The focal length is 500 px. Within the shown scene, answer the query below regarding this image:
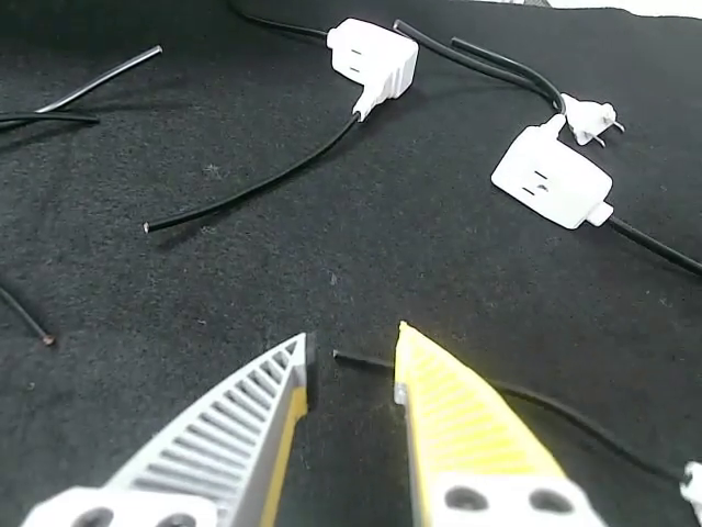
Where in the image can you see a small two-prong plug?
(589, 113)

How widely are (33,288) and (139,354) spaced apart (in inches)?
2.06

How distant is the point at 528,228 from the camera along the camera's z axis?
0.802 feet

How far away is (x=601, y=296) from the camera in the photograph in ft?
0.737

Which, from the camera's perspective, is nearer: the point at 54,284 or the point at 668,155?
the point at 54,284

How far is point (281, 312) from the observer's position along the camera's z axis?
200 millimetres

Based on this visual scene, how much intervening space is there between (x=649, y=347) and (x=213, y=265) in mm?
188

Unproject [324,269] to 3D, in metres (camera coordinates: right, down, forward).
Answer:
(-0.007, 0.005, 0.215)

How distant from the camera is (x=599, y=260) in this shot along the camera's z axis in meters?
0.237

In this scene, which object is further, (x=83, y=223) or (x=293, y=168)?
(x=293, y=168)

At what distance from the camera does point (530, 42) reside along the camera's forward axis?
0.352m

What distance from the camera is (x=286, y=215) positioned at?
0.757 ft

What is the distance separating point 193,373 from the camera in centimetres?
18.1

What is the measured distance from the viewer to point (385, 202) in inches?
9.58

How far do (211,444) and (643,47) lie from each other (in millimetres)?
416

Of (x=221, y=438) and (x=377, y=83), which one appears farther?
(x=377, y=83)

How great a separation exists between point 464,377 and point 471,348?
0.091 metres

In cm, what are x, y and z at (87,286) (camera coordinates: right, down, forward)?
(-10.0, 1.1, 19.7)
